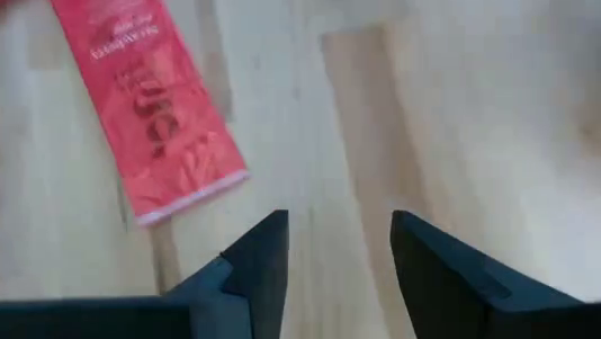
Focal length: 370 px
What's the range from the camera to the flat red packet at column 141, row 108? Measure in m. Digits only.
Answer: 0.159
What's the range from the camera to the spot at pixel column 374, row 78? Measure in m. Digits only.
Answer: 0.165
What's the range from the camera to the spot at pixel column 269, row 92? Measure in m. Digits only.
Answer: 0.163
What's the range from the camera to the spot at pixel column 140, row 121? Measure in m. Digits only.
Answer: 0.158
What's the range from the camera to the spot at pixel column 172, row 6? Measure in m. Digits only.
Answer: 0.169
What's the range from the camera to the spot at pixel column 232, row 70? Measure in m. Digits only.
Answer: 0.164
